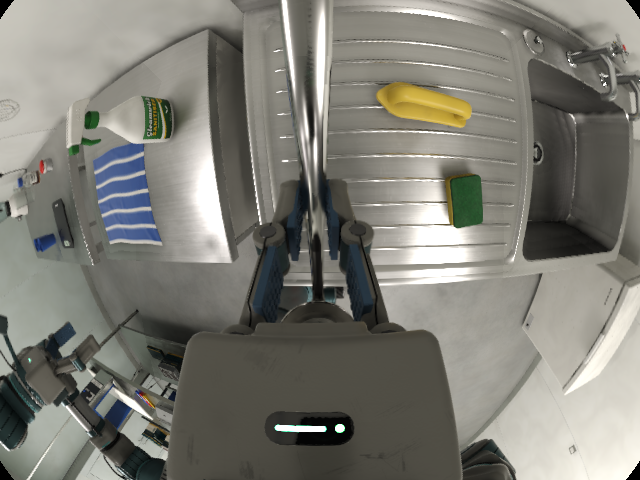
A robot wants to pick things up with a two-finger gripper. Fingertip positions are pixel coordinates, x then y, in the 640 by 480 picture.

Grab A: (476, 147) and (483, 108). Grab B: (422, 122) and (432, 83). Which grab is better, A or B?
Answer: B

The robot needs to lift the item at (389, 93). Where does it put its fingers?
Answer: [[420, 122], [432, 82]]

